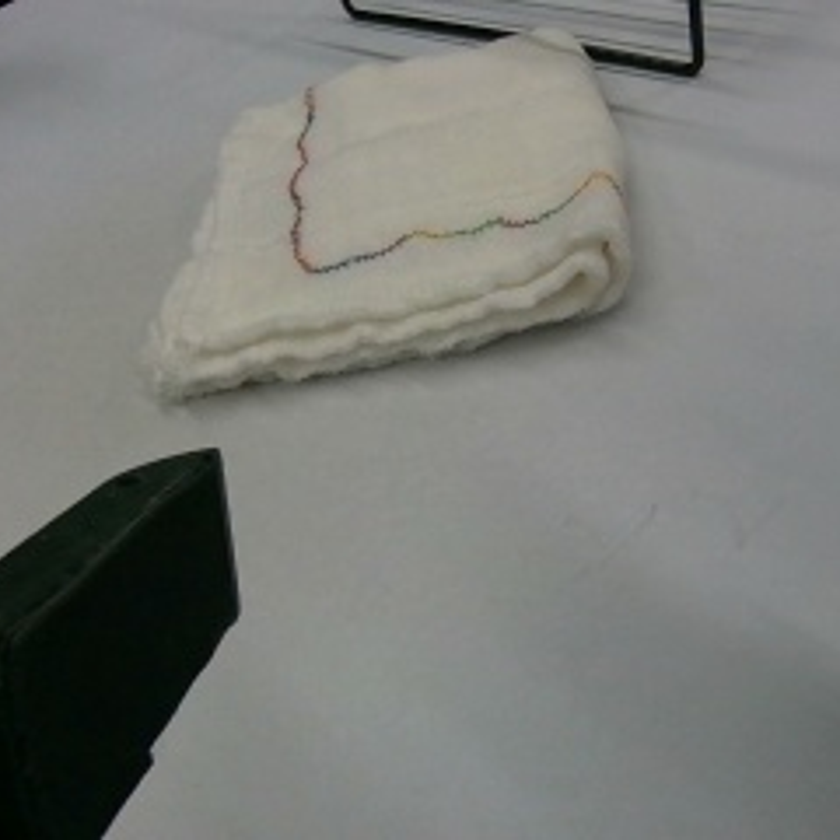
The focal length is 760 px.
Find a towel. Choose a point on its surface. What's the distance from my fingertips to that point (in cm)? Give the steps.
Where the fingertips would meet: pixel (590, 463), depth ~ 11.2 cm
Towel: pixel (414, 225), depth ~ 21.3 cm
Forward = object depth - fingertip depth = 21.3 - 11.2 = 10.1 cm
Right of the fingertips ~ -4.1 cm
Down from the fingertips ~ -6.1 cm
Straight-line distance = sqrt(forward**2 + right**2 + down**2) = sqrt(10.1**2 + (-4.1)**2 + (-6.1)**2) = 12.5 cm
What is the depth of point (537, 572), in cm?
15.5
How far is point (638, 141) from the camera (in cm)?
24.5
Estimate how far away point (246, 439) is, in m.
0.20
